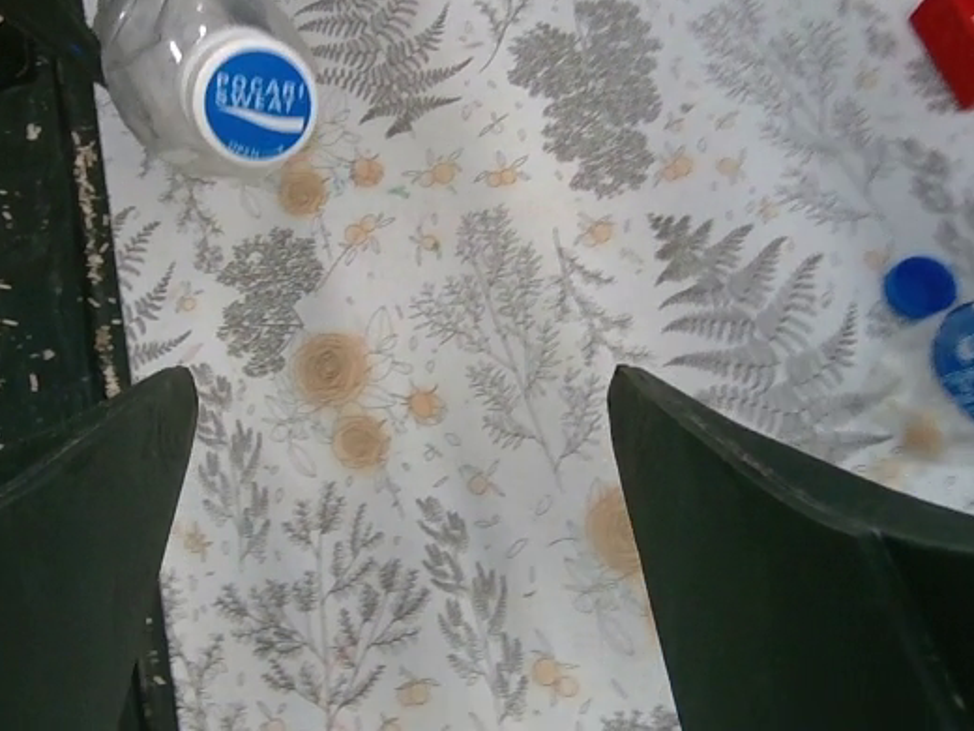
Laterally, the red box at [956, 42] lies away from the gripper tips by 292 mm right.
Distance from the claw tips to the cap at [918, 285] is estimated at 333 mm.
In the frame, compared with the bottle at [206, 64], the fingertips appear lower.
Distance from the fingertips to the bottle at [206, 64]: 81 mm.
